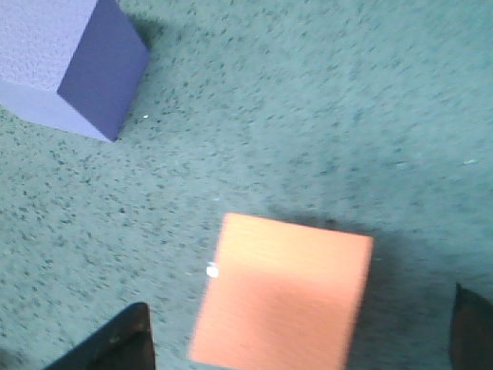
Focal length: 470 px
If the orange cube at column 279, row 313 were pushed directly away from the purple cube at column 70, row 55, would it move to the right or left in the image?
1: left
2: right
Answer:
2
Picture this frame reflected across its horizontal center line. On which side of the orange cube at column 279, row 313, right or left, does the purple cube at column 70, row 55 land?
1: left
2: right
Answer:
1
